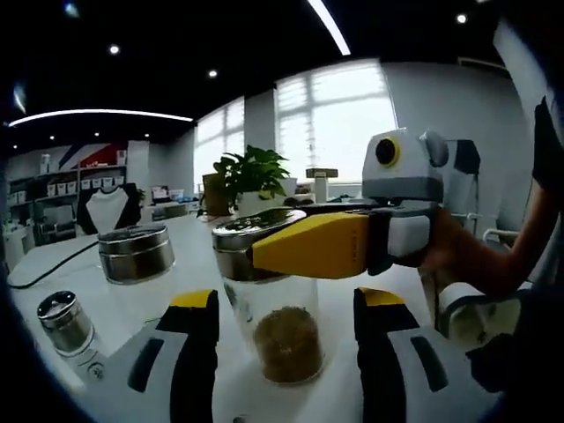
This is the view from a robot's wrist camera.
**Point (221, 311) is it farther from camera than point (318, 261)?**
Yep.

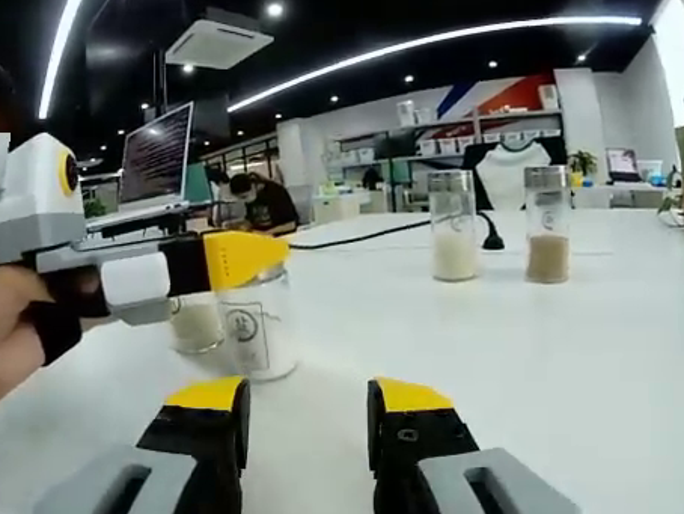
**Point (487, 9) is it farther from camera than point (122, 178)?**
Yep.

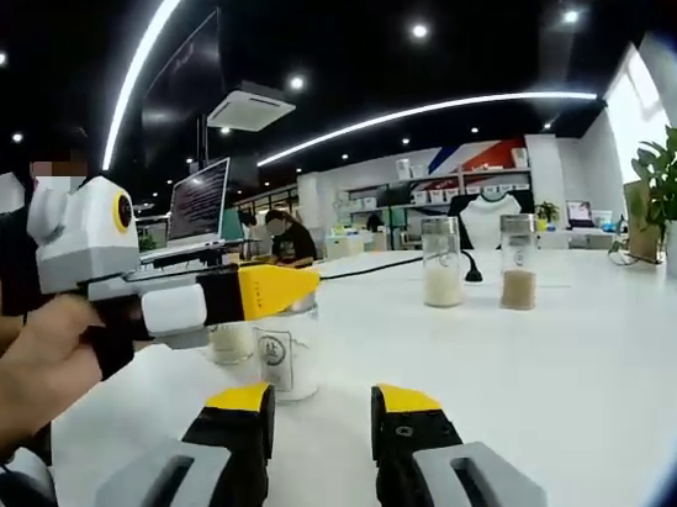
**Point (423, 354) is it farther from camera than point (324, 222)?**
Nope.

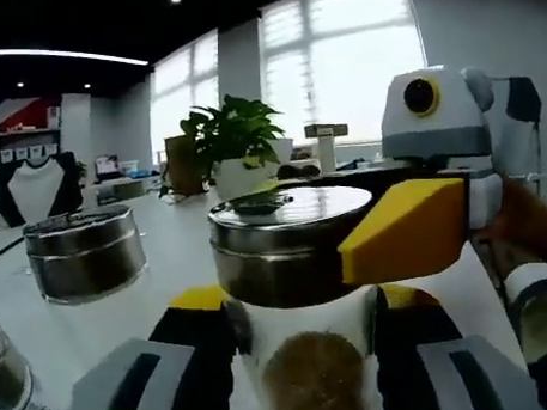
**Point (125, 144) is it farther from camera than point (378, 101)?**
Yep.

